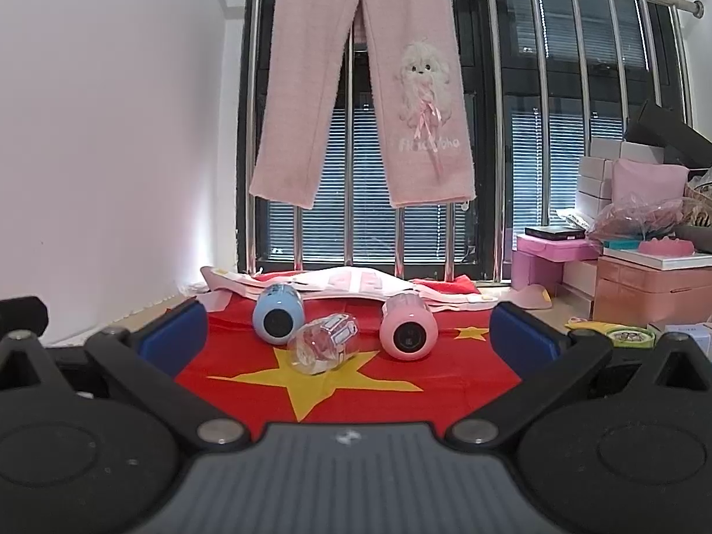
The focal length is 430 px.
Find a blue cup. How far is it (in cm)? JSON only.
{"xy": [278, 319], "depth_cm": 62.3}
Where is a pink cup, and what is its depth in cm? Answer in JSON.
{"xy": [408, 326], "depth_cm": 55.9}
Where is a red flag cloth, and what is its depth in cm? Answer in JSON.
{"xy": [246, 376], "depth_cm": 49.5}
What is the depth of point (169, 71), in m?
0.90
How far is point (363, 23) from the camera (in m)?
1.05
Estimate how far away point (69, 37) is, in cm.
54.0
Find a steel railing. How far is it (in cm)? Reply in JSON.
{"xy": [676, 5], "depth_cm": 99.9}
